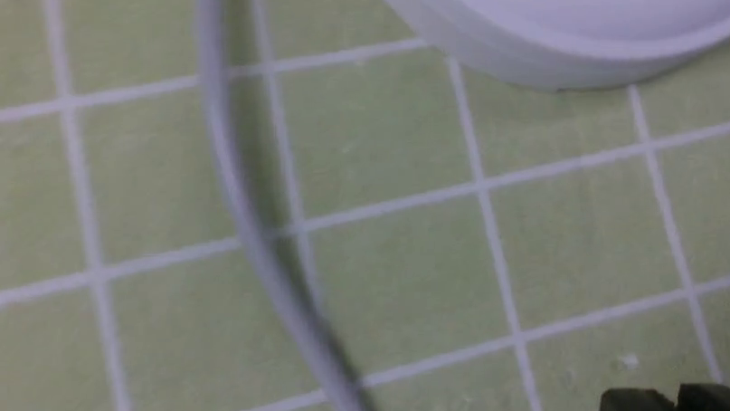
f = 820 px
camera-to-point x=526, y=114 distance	216 mm
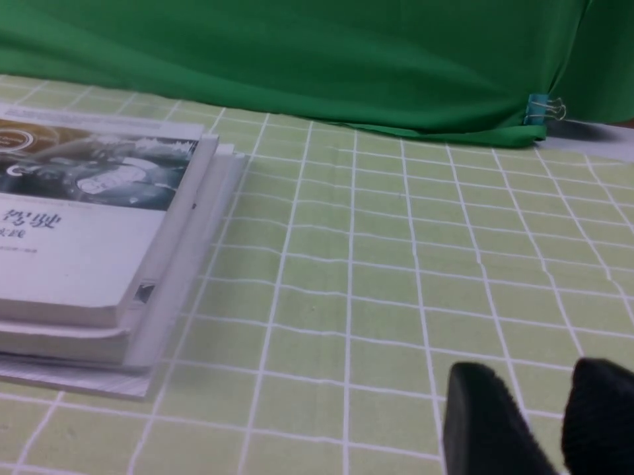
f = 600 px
camera-to-point x=158, y=70 distance	642 mm
